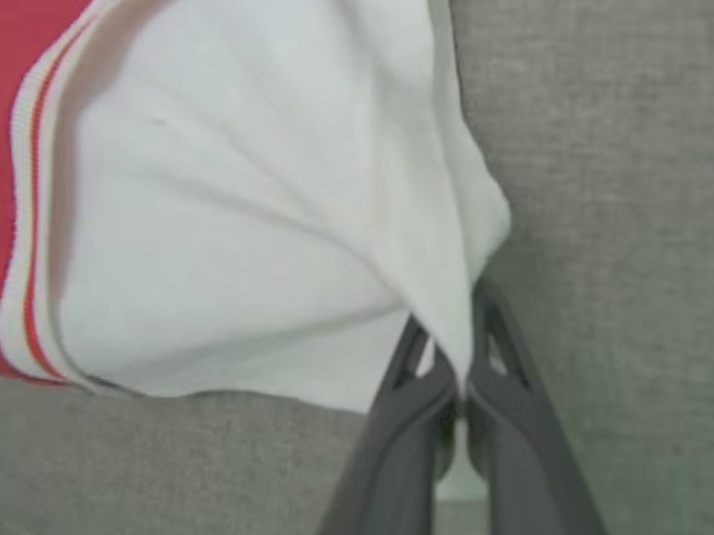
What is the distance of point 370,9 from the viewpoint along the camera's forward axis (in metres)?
0.141

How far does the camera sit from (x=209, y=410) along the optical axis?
0.151 meters

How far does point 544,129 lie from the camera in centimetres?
12.5

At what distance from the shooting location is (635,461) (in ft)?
0.350

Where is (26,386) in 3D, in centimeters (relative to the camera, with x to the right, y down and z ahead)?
(-8.7, 3.2, 17.6)

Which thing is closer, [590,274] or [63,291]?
[590,274]

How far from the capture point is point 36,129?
6.46 inches

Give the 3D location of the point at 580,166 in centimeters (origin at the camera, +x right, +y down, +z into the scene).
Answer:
(4.6, -2.1, 12.0)

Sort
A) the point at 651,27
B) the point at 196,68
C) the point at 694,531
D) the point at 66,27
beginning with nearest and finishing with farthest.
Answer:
the point at 694,531 < the point at 651,27 < the point at 196,68 < the point at 66,27

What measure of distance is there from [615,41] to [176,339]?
116 millimetres

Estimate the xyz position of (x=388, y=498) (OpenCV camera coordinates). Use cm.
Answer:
(0.3, 2.5, 6.6)

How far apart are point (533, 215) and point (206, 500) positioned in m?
0.099

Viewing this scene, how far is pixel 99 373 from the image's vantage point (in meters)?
0.155

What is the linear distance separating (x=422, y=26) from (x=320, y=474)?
101 mm

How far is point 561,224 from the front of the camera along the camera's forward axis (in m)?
0.119

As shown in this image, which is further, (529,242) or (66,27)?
(66,27)

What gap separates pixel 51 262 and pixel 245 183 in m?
0.056

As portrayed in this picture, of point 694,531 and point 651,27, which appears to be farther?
point 651,27

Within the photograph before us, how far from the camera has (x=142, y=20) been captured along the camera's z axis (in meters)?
0.163

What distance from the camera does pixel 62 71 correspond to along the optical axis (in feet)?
0.536

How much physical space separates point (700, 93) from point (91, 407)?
163 mm

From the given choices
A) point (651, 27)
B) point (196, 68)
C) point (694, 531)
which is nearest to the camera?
point (694, 531)

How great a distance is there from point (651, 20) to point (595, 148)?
3.3cm
